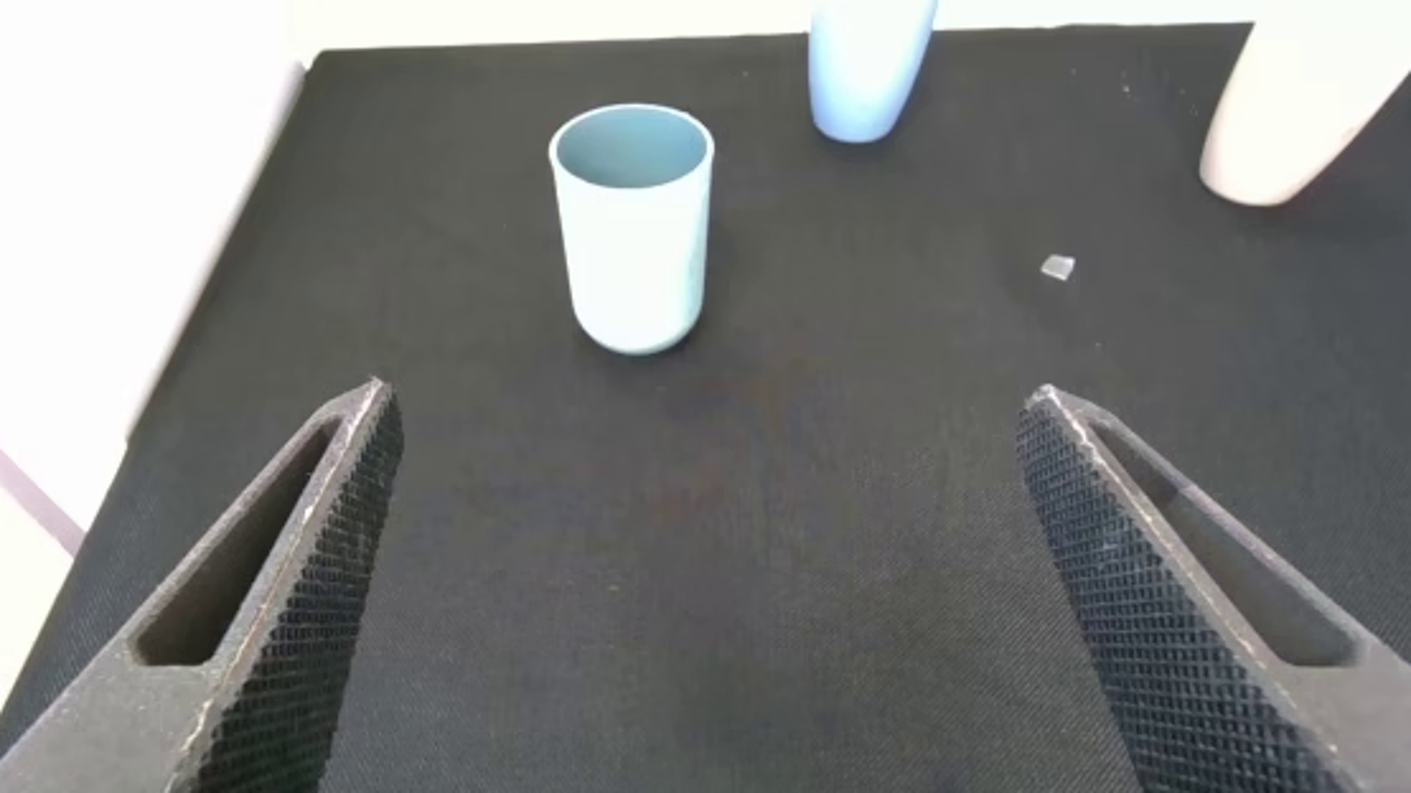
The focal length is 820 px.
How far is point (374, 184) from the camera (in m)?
0.533
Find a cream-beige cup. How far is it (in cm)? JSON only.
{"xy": [1287, 108], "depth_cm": 43.0}
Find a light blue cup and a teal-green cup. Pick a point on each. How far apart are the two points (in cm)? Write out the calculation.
Light blue cup: at (868, 72), depth ≈ 49.1 cm
Teal-green cup: at (634, 222), depth ≈ 34.4 cm
Difference across the image ≈ 19.4 cm
Depth difference = 49.1 − 34.4 = 14.7 cm
Distance = √(difference across the image² + depth difference²) = √(19.4² + 14.7²) = 24.3 cm
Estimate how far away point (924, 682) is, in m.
0.296
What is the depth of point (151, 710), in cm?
7.1
